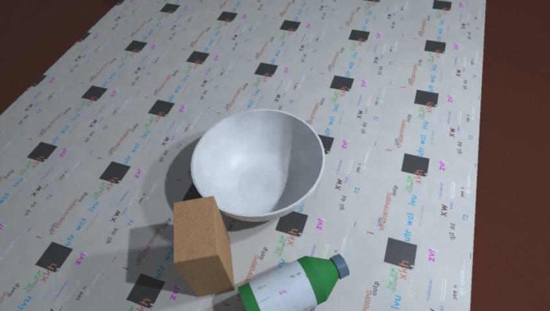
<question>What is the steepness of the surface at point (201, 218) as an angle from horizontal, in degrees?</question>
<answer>0</answer>
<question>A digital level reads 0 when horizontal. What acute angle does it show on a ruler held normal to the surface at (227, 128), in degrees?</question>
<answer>18</answer>
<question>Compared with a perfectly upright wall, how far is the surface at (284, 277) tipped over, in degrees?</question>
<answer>75</answer>
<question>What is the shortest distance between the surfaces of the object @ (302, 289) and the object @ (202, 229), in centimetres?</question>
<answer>1.3</answer>
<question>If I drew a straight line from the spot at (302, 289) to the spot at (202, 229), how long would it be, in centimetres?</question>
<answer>14.1</answer>
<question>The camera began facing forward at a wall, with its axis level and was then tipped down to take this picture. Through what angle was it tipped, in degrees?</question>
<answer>52</answer>
